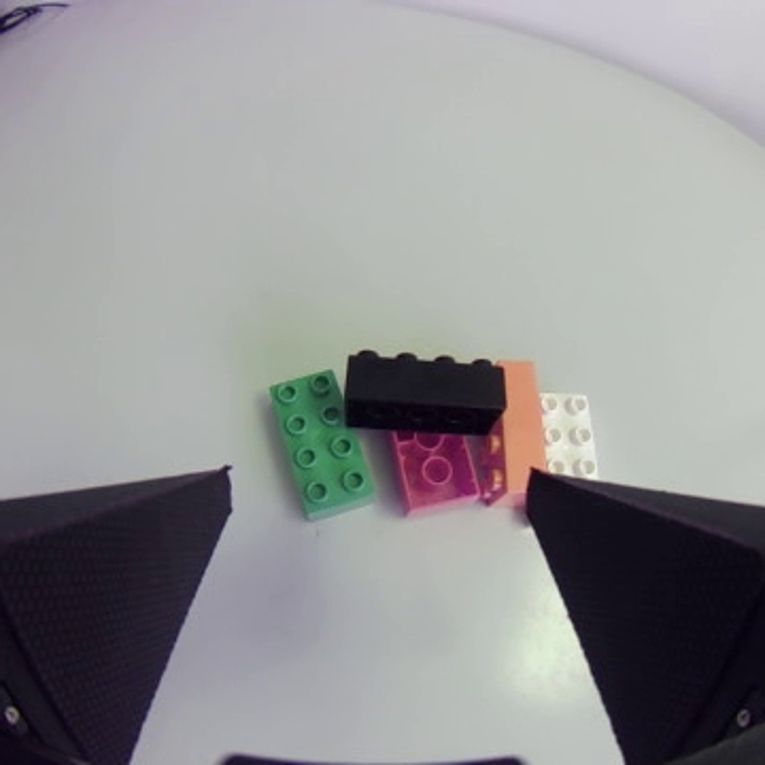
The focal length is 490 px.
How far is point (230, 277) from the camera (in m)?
0.273
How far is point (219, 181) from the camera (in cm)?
31.4
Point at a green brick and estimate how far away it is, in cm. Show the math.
Pixel: (330, 474)
Opposite edges: (287, 455), (354, 434)
Apparent size = √((354 - 287)² + (455 - 434)²) = 70 px
Actual size ≈ 3.0 cm
Distance = focal length · actual size / apparent size = 490 · 3.0 / 70 = 21.0 cm
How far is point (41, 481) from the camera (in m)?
0.204
